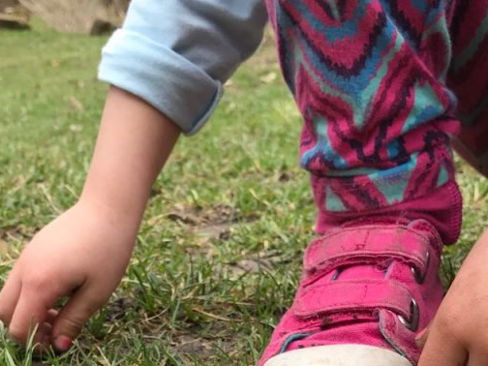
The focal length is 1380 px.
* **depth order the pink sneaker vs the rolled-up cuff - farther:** the rolled-up cuff
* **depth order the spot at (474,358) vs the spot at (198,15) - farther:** the spot at (198,15)
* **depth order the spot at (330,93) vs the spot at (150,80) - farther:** the spot at (150,80)
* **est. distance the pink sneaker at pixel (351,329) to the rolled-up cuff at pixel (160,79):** 20.8 centimetres
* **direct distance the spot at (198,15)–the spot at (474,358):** 30.3 centimetres
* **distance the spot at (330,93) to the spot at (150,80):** 13.6 centimetres
